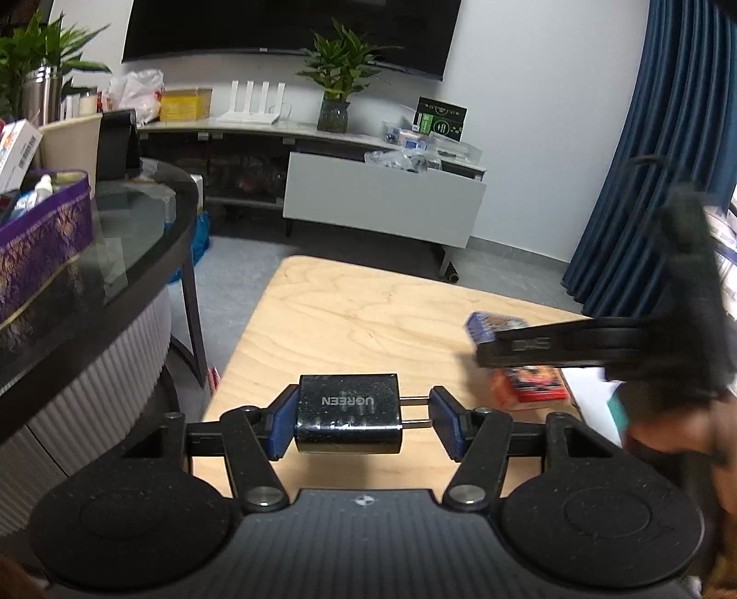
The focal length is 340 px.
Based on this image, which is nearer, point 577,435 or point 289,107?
point 577,435

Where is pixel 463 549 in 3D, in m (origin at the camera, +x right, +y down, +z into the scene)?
(0.016, 0.038, 0.045)

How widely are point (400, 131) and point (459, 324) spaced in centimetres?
98.8

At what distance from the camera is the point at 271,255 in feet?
3.93

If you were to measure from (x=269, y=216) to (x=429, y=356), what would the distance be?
4.306 ft

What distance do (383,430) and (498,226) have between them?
1.66 metres

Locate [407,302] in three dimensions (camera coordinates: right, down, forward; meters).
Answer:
(0.044, -0.014, 0.382)

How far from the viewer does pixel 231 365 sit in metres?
0.25

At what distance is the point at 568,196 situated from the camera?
1438 mm

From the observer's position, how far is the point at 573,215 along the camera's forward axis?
150.1 centimetres

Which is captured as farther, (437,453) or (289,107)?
(289,107)

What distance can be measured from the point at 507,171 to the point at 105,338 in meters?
1.62

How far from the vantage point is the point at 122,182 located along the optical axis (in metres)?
0.38

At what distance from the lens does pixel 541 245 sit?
5.343ft

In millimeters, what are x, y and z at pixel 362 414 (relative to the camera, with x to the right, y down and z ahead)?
(-2, 40, 135)

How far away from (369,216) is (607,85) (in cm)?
138.4

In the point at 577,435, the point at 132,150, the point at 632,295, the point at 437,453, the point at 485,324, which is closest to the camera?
the point at 577,435

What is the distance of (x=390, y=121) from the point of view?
128.9 cm

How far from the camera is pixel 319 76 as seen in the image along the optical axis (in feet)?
3.19

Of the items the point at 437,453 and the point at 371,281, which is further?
the point at 371,281

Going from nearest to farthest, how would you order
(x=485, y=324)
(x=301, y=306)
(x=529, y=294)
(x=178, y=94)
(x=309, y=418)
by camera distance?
(x=309, y=418) → (x=485, y=324) → (x=301, y=306) → (x=178, y=94) → (x=529, y=294)

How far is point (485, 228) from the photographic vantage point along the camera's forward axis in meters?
1.59

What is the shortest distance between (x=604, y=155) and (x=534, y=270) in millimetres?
737
